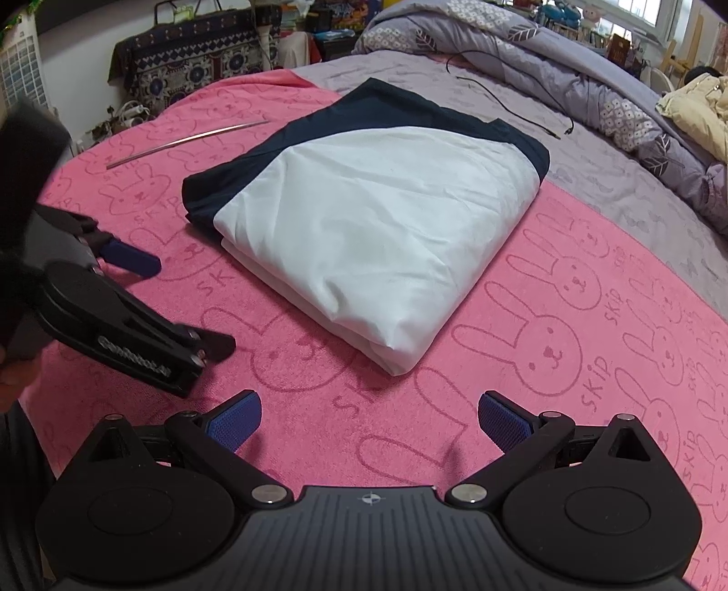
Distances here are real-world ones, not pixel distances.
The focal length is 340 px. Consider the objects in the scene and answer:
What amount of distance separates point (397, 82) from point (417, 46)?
1.187ft

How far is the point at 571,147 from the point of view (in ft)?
1.726

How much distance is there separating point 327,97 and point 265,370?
0.501 m

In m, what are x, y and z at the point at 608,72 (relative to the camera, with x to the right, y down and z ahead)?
(0.592, -0.603, 0.526)

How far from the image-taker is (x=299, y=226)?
8.46 inches

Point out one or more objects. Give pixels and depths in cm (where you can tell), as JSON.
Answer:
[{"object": "purple quilt", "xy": [568, 68], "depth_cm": 58.0}, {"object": "thin metal rod", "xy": [186, 140], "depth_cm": 36.7}, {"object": "black cable", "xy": [509, 107]}]

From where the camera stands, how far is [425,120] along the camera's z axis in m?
0.299

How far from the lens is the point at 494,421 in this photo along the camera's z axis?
0.116 m

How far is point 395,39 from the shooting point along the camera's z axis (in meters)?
0.769

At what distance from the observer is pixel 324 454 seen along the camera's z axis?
0.561 ft

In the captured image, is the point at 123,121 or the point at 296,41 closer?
the point at 123,121

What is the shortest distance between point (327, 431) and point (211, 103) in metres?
0.533

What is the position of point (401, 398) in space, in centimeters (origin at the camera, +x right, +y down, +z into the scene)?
(1.9, 5.0, 19.7)

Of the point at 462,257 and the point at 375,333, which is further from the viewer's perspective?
the point at 462,257

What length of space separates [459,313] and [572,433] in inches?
6.63

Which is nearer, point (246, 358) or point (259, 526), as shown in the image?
point (259, 526)

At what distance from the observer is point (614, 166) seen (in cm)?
51.9

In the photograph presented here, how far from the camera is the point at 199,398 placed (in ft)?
0.589
